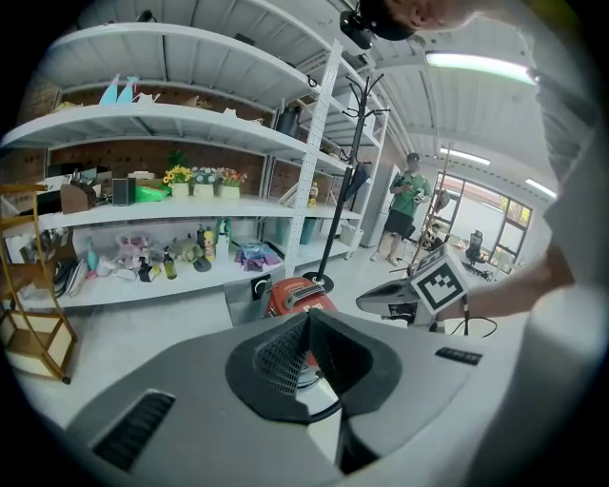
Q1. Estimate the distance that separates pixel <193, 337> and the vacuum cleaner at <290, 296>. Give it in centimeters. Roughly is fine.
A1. 65cm

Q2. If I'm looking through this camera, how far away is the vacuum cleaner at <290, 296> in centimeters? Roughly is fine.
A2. 41cm

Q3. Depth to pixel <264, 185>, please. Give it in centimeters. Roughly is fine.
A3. 129cm

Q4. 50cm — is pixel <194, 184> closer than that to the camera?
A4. no

